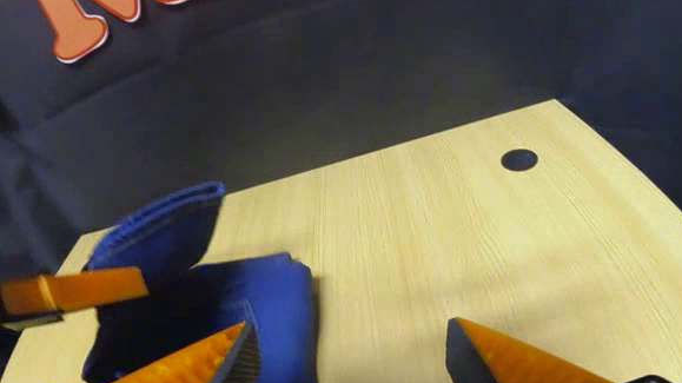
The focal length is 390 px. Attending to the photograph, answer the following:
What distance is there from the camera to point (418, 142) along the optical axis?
0.625 metres

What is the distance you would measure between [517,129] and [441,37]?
210 millimetres

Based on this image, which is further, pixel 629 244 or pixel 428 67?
pixel 428 67

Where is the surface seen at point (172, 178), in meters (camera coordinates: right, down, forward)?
(-0.320, -0.024, 0.669)

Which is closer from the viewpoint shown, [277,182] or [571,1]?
[571,1]

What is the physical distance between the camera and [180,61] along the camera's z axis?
1.632 feet

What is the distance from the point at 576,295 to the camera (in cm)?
30.6

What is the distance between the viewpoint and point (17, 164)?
0.634 meters

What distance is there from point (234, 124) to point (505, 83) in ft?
1.458

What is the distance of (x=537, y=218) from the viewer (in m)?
0.408

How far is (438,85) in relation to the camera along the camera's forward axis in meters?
0.545

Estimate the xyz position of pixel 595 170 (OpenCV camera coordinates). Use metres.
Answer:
(0.346, -0.027, 0.431)

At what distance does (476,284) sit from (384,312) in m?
0.101

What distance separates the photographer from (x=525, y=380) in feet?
0.304

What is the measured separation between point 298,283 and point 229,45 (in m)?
0.375

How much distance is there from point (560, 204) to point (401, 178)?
0.239 m

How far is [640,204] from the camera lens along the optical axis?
1.163 feet

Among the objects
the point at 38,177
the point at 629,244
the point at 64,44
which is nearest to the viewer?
the point at 629,244

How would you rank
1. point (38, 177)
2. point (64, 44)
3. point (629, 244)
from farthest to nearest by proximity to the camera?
point (38, 177) → point (64, 44) → point (629, 244)

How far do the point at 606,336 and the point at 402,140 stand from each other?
465mm

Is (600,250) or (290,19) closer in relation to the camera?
(600,250)

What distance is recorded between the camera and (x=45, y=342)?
1.681 feet

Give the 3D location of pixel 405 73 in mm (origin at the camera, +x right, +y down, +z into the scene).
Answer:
(97, -197, 530)
